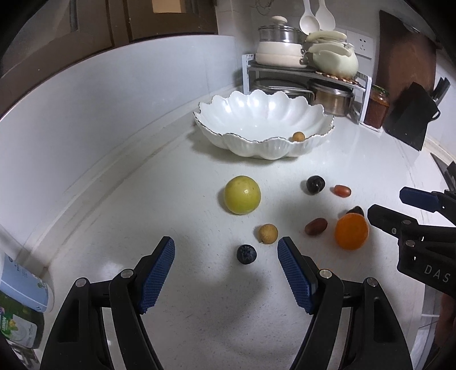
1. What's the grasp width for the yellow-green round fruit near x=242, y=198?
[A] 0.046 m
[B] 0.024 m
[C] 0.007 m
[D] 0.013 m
A
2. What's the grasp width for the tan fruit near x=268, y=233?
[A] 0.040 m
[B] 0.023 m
B
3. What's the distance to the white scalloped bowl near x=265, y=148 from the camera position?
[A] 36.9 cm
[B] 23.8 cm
B
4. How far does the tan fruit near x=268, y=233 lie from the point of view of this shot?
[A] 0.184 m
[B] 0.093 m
A
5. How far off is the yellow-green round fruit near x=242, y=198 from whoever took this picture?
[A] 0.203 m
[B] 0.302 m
A
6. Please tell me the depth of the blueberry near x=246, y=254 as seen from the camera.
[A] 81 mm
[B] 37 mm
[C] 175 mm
C
